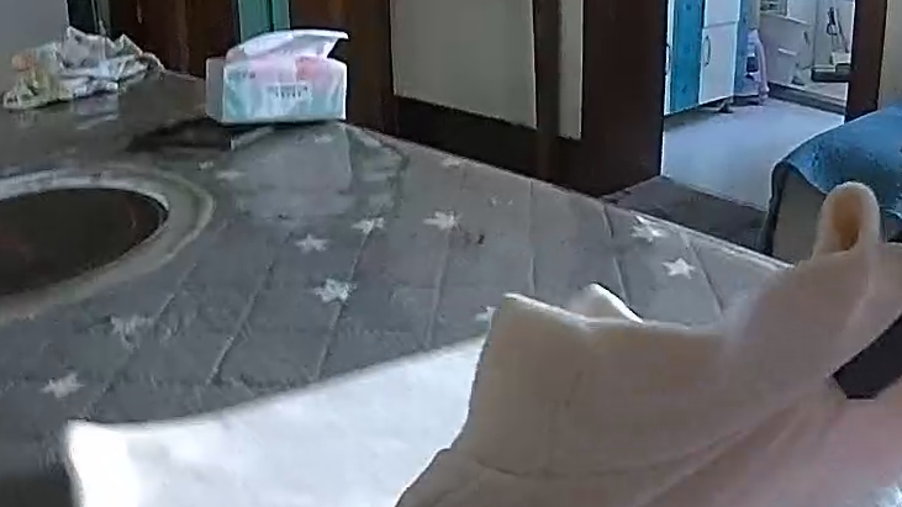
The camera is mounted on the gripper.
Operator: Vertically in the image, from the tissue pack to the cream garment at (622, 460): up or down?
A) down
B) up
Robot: A
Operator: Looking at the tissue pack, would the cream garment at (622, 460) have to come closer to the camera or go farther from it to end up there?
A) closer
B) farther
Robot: B
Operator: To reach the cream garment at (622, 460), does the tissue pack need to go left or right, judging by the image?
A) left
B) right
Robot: B
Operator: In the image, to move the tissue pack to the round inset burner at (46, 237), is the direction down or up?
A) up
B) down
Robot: B
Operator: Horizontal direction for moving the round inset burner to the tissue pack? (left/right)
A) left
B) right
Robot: B
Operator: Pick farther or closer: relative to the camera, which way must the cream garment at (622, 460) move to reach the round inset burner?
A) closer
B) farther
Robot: B
